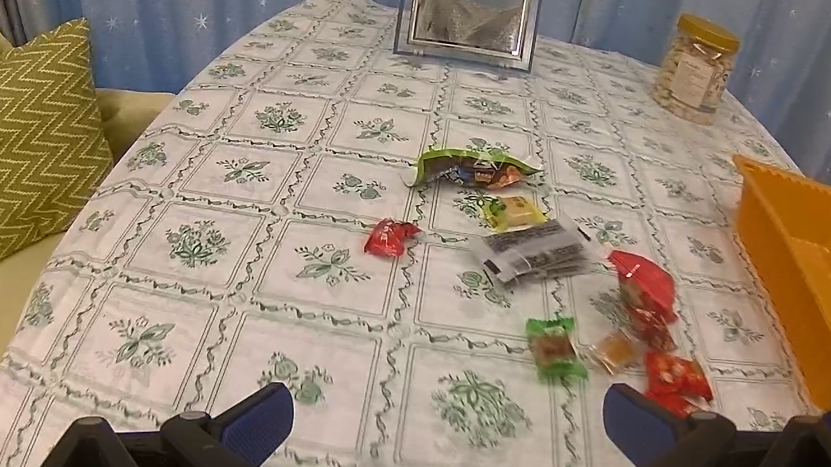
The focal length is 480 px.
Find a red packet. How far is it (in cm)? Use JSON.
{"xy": [647, 287], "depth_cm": 27.9}
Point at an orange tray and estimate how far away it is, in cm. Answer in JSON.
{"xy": [824, 232], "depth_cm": 42.3}
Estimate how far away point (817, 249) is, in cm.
42.7
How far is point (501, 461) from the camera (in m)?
0.229
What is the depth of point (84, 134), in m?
0.657
